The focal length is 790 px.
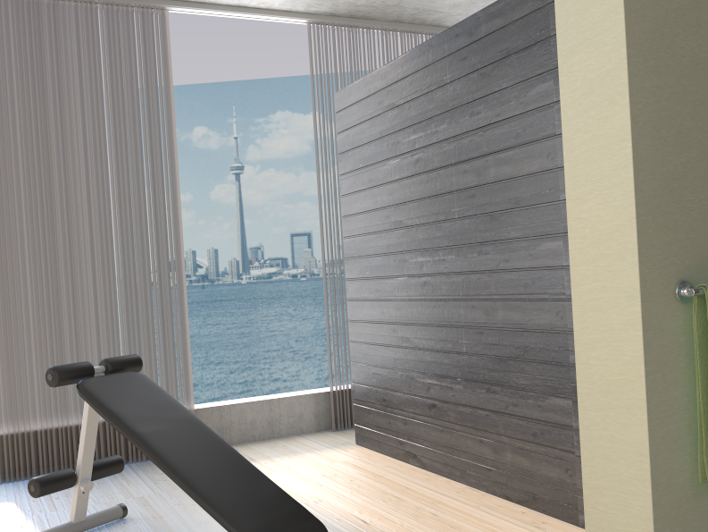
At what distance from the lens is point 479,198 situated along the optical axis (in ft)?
11.6

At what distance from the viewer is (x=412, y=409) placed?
164 inches

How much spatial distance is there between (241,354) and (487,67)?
31.8 meters

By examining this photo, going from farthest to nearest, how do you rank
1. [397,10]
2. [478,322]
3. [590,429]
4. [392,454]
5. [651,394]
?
1. [397,10]
2. [392,454]
3. [478,322]
4. [590,429]
5. [651,394]

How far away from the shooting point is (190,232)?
1364 inches

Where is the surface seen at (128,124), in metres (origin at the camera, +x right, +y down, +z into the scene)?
(-1.34, -0.84, 4.76)

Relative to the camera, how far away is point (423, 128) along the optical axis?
3.93 m

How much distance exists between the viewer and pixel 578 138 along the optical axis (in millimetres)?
1685

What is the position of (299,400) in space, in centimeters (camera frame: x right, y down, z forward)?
(-36, 89, 524)

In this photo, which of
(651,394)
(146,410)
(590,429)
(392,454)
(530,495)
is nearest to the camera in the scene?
(651,394)

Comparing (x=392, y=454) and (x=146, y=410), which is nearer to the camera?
(x=146, y=410)

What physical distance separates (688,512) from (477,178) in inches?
84.7

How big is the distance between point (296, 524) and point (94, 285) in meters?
2.43

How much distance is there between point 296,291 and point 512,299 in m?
31.1

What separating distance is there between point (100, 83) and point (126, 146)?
1.26 ft

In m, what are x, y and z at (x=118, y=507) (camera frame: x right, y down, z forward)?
(-1.06, 1.08, 3.53)

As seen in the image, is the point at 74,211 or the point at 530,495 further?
the point at 74,211

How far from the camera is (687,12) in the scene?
1.63m

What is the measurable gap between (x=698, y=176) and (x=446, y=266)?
2191 millimetres

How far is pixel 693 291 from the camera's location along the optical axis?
1.54m

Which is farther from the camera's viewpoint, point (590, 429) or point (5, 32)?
point (5, 32)

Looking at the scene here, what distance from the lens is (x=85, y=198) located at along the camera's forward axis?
182 inches

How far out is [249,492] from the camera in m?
2.85
